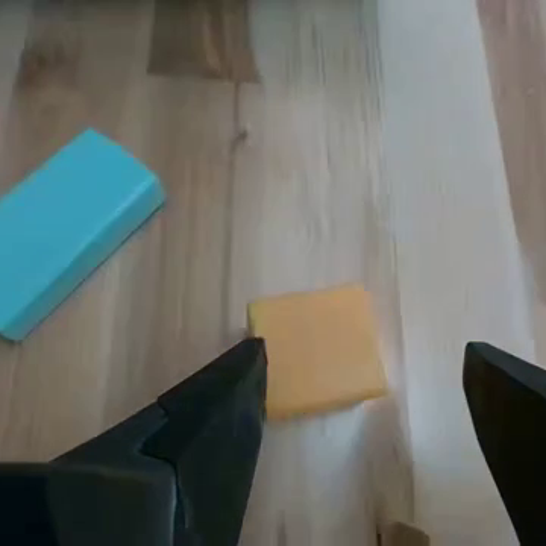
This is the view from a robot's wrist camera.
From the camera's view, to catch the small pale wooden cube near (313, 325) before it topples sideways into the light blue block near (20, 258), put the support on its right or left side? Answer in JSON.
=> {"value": "left"}
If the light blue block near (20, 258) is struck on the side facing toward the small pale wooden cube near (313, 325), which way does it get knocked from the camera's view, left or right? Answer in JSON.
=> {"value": "left"}
